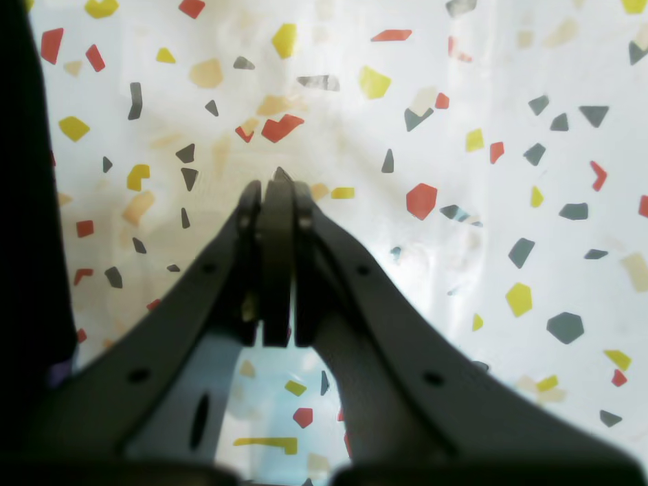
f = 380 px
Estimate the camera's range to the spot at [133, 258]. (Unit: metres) about 0.162 metres
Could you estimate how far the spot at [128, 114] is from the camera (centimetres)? about 14.9 centimetres
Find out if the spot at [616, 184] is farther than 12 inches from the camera no
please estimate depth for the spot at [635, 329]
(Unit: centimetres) about 17.1 centimetres
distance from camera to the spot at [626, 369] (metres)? about 0.174 metres
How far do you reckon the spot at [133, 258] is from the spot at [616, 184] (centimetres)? about 20.2 centimetres
